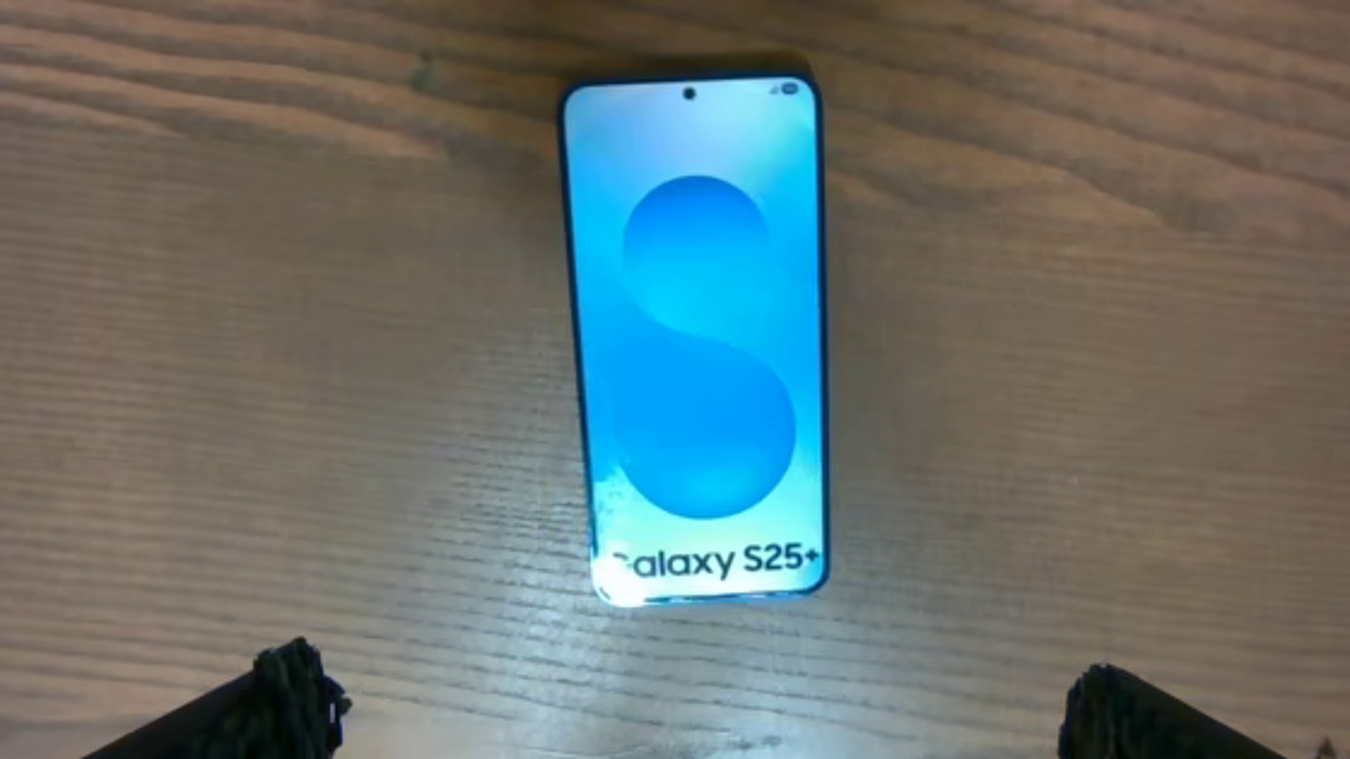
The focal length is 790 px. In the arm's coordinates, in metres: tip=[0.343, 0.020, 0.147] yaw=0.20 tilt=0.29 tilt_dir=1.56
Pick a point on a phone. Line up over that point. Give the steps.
Phone: pixel (695, 201)
Spot straight below the gripper: (665, 463)
Gap right in the picture ~ 0.008 m
Gap up in the picture ~ 0.078 m
Picture right, in the arm's axes = (cos(yaw), sin(yaw)) = (cos(0.20), sin(0.20)) = (0.980, 0.199)
Picture up, in the arm's axes = (-sin(yaw), cos(yaw)) = (-0.199, 0.980)
Move = gap right * picture right + gap up * picture up = 0.008 * (0.980, 0.199) + 0.078 * (-0.199, 0.980) = (-0.008, 0.078) m
New position = tip + move = (0.343, 0.020) + (-0.008, 0.078) = (0.335, 0.098) m
Length of the move = sqrt((-0.008)**2 + 0.078**2) = 0.078 m
Lined up before the move (within 0.02 m)? 0.078 >= 0.02, so no
